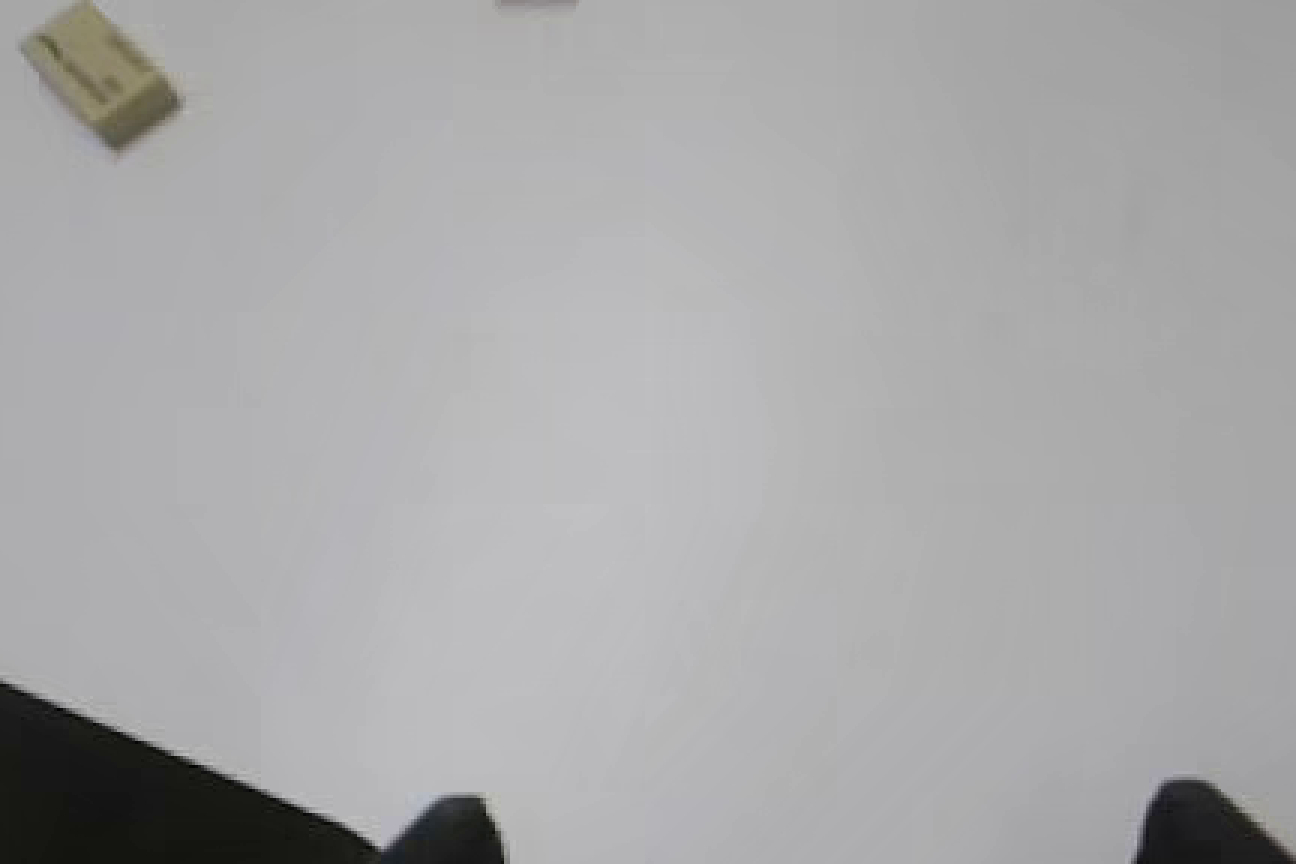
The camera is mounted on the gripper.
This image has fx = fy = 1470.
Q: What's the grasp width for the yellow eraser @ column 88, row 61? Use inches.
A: 0.8
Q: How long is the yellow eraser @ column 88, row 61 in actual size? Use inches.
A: 1.3
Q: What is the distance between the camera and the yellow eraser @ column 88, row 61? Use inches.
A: 14.2
